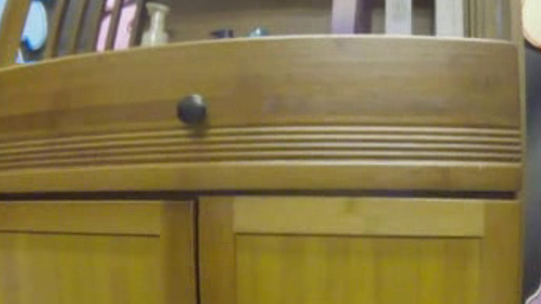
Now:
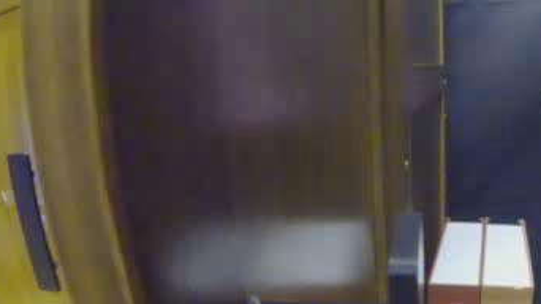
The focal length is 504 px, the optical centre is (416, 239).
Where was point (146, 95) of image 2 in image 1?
moved
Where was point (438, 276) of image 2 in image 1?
out of view
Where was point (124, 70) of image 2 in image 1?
moved
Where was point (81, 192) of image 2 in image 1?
moved
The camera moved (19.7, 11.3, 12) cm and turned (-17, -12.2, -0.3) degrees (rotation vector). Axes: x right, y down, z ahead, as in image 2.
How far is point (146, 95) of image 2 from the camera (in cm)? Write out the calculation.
Match in image 1: it moved, so can't triangulate
Estimated depth ≈ 9.2 cm
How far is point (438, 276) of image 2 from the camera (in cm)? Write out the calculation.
Match in image 1: out of view, so can't triangulate
Estimated depth ≈ 40.1 cm
